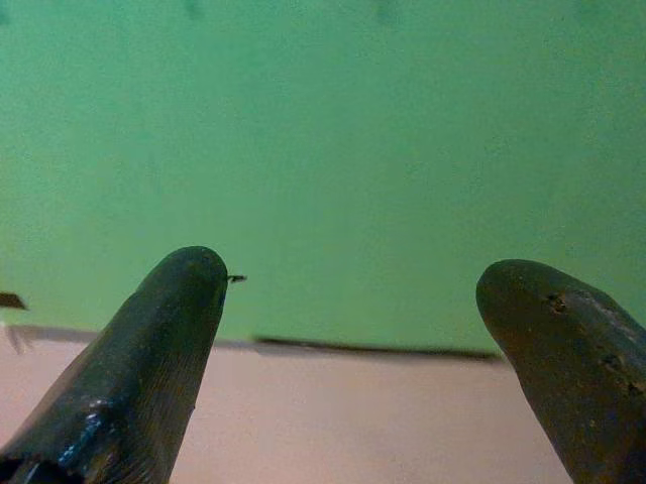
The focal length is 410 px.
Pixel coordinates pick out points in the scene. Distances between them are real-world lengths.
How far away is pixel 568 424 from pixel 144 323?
74mm

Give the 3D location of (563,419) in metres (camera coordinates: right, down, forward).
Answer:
(0.043, 0.032, 0.072)

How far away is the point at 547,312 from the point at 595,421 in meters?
0.018

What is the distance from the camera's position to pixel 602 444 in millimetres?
64

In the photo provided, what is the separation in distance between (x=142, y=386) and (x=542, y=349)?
69 millimetres

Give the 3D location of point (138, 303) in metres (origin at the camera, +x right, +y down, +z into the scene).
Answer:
(-0.031, 0.011, 0.069)

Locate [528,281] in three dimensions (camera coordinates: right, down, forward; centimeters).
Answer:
(4.0, 0.9, 8.0)

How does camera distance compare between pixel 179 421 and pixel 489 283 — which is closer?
pixel 179 421

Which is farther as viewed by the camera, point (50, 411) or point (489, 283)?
point (489, 283)

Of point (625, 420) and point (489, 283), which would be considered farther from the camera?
point (489, 283)

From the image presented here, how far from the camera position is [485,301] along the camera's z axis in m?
0.096

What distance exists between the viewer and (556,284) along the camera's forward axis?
0.075 meters

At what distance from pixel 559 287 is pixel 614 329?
0.039ft

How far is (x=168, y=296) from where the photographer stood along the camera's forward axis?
0.071 metres

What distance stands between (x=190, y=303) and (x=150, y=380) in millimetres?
17

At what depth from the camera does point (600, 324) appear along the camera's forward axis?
0.213 ft

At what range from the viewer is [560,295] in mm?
72

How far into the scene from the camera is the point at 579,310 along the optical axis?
68mm

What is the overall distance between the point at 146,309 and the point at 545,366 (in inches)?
2.84

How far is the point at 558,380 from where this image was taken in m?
0.072

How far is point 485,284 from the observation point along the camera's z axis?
9.5 centimetres
